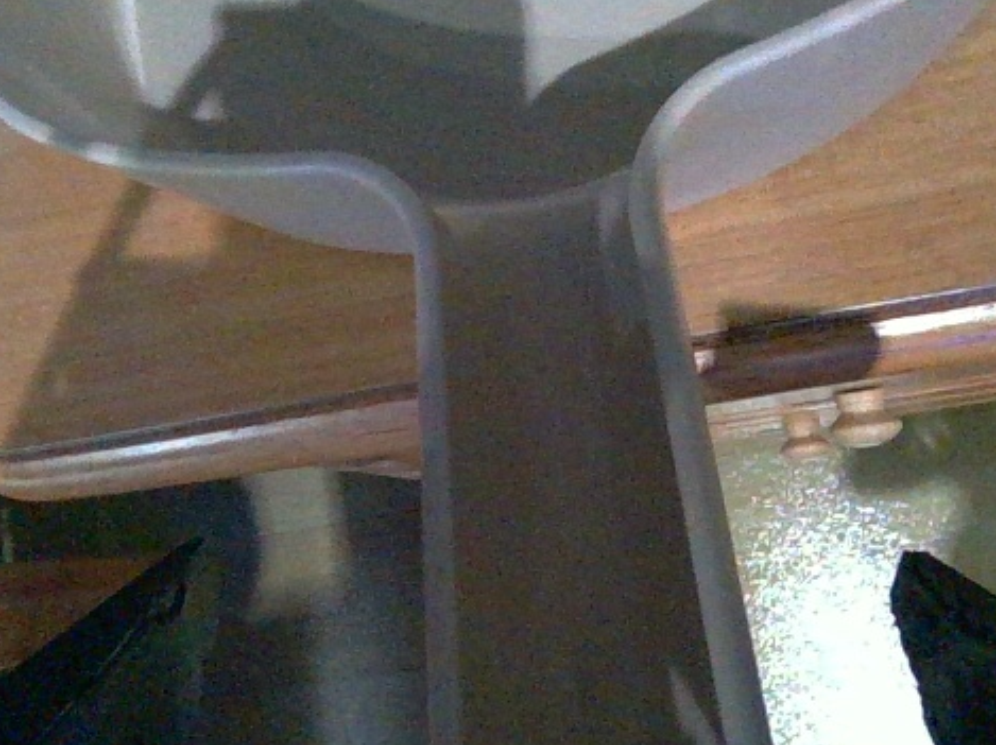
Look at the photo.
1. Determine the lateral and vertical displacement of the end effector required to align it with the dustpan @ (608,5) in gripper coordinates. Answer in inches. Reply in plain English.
In the tool frame, pointing the fingers straight at the dustpan @ (608,5) calls for a shift of 0.7 in right and 2.1 in up.
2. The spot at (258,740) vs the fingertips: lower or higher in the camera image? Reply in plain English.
In the camera image, the spot at (258,740) appears lower than the fingertips.
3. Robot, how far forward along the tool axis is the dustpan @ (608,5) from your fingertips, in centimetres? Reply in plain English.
Along where the gripper points, the separation between its tips and the dustpan @ (608,5) is 11.6 cm.
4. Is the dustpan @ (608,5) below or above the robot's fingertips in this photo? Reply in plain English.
The dustpan @ (608,5) appears above the robot's fingertips in the photo.
